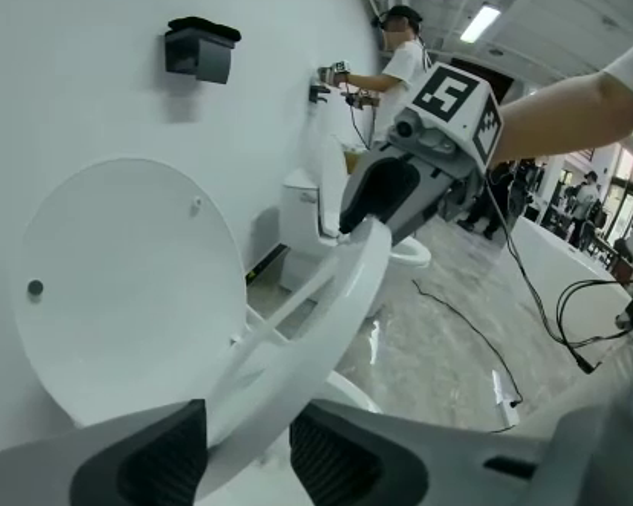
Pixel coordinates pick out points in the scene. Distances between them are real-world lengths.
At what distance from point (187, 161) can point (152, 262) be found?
0.51 m

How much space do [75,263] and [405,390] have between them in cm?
120.7

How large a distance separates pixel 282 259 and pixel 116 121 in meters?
1.29

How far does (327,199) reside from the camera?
1.10 metres

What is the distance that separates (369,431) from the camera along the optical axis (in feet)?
0.20

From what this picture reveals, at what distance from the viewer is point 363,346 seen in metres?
1.11

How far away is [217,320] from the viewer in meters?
0.40

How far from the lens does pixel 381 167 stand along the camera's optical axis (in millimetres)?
269

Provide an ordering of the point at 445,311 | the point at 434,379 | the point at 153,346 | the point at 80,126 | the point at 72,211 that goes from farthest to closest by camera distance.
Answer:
the point at 445,311, the point at 434,379, the point at 80,126, the point at 153,346, the point at 72,211

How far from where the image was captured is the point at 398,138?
25.1 cm

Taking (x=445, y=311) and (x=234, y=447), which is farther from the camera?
(x=445, y=311)

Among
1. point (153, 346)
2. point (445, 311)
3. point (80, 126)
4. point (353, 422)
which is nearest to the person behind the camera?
point (353, 422)

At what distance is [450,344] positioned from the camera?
50.97 inches

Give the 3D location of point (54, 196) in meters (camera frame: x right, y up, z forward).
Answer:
(-0.244, 0.070, 0.135)

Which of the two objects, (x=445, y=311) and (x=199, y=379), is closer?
(x=199, y=379)

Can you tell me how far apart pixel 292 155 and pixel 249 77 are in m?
0.62

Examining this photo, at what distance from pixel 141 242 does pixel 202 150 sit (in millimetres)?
571

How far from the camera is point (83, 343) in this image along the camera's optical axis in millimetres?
160

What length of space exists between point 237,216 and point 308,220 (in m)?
0.32

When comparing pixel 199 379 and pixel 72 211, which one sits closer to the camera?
pixel 72 211

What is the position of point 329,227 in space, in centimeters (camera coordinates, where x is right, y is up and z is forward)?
(6.1, 12.1, 111.3)

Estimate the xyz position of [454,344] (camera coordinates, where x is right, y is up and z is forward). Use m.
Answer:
(0.855, -0.510, 1.303)

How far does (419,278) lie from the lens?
1.83 m
